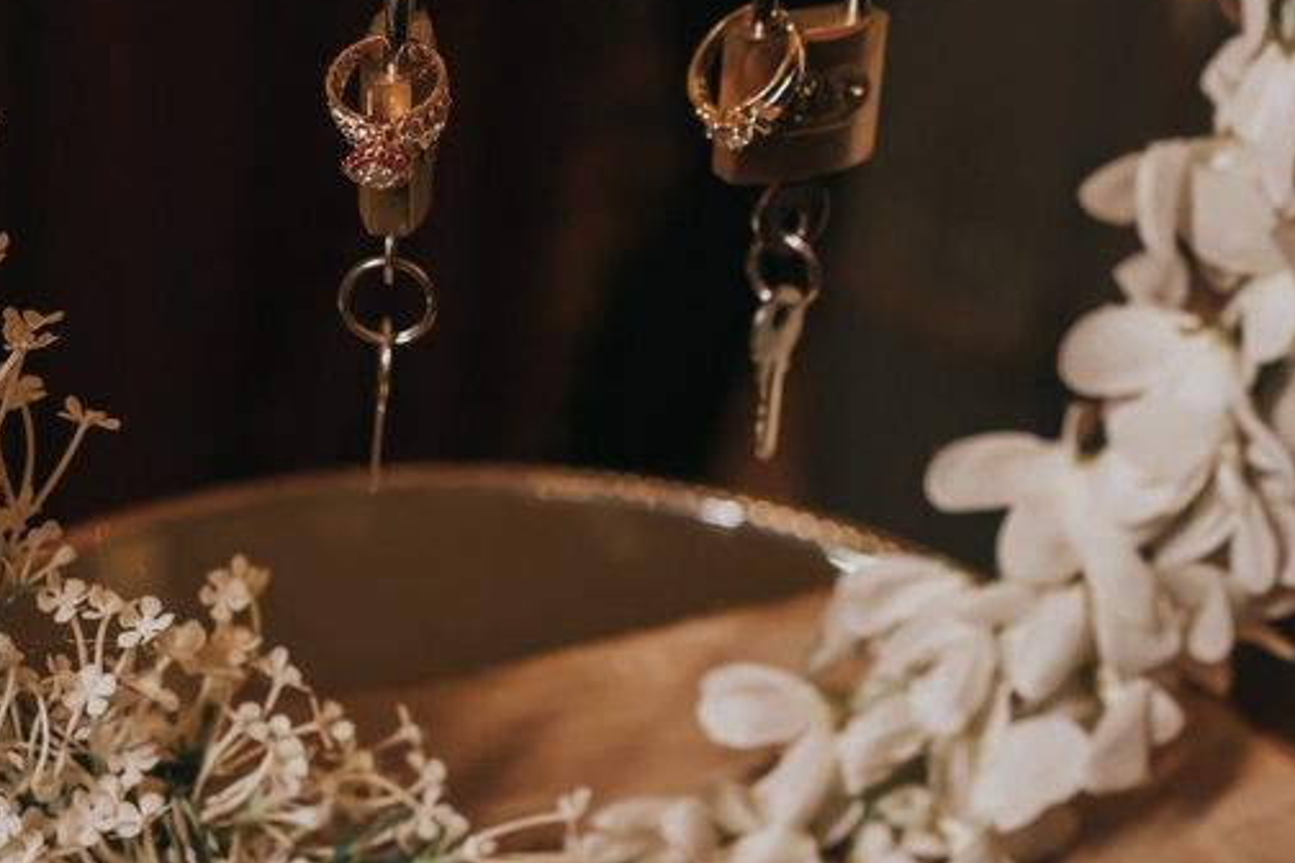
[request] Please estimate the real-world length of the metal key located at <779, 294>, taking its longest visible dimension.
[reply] approximately 3.9 cm
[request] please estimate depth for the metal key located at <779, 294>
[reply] approximately 52.9 cm
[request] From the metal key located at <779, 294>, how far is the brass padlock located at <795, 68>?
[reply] approximately 4.0 cm
